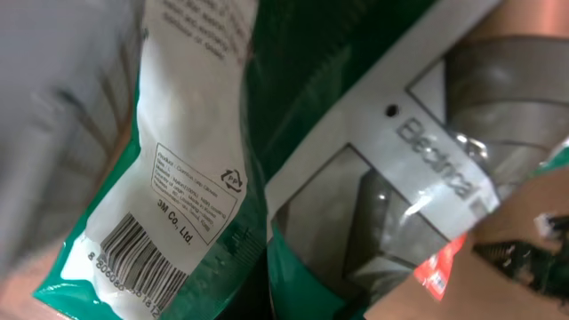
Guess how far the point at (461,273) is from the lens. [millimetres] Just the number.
598

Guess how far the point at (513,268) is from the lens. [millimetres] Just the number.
458

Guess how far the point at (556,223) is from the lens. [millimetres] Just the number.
464

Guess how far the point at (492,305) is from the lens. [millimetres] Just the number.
605

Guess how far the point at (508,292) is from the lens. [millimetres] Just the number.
630

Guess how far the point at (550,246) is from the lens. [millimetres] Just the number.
458

